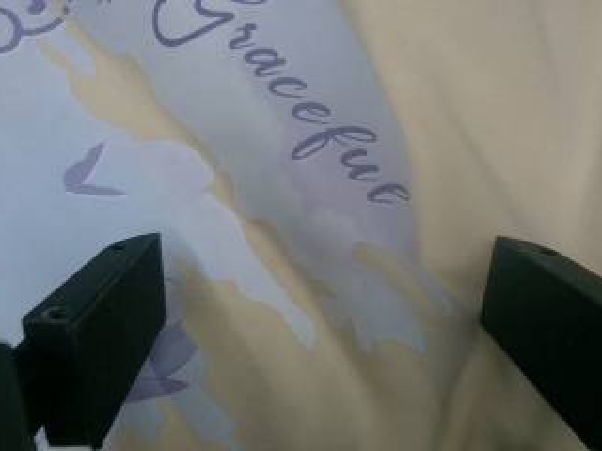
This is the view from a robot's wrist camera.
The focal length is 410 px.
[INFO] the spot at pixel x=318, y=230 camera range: 10.7 centimeters
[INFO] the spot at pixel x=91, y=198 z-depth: 10.7 centimeters
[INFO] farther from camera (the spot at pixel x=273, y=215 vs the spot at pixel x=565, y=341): the spot at pixel x=273, y=215
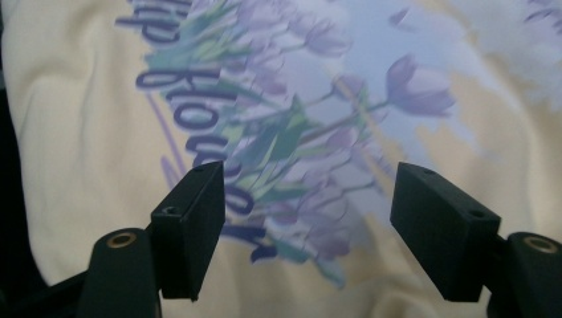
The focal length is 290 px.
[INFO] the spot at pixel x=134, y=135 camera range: 13.6 centimeters
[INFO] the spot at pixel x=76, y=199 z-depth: 12.4 centimeters
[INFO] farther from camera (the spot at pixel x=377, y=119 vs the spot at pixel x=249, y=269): the spot at pixel x=377, y=119
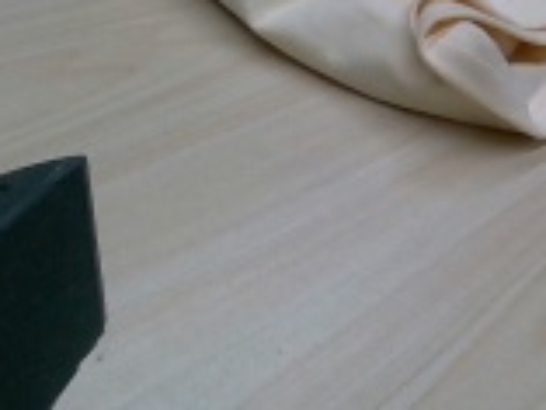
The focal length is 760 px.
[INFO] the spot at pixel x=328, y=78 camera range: 27.9 centimeters
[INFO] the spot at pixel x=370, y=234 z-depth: 21.8 centimeters
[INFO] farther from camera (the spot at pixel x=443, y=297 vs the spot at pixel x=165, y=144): the spot at pixel x=165, y=144
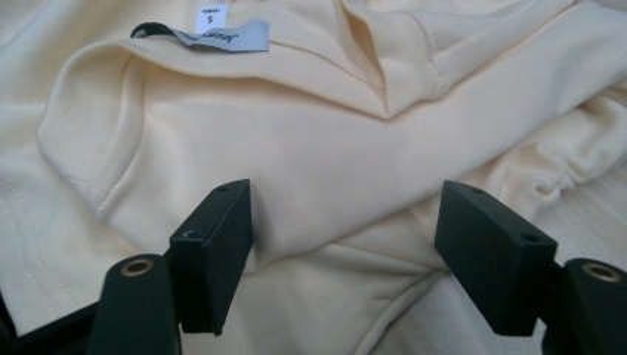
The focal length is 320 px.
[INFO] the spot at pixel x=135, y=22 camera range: 14.9 centimeters
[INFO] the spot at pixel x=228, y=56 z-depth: 10.6 centimeters
